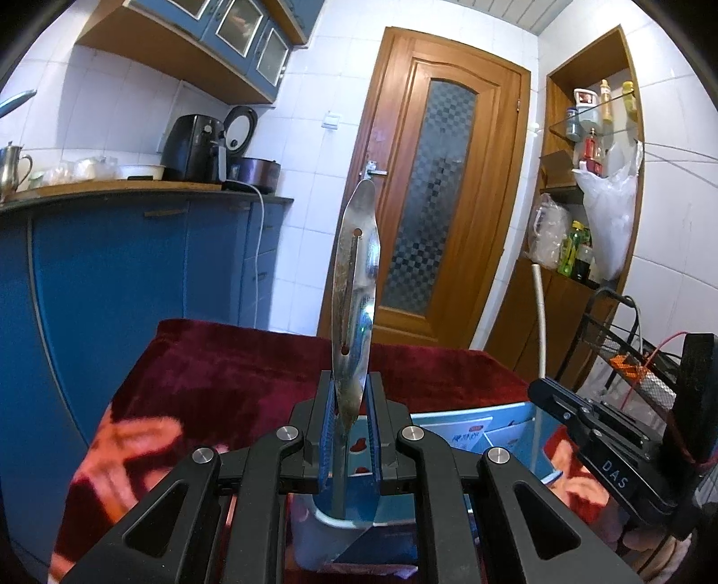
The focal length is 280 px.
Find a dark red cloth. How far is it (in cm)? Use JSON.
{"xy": [230, 384], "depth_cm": 27.9}
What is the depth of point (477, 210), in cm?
125.3
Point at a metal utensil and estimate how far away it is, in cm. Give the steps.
Location: (357, 246)
Endpoints: (332, 347), (369, 350)
Size in the image = √((369 − 332)² + (350 − 347)²) = 37 px
Actual size ≈ 1.6 cm
Depth = focal length × actual size ÷ size in the image = 280 × 1.6 ÷ 37 = 12.1 cm
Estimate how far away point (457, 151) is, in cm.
116.8
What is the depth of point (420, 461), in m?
0.068
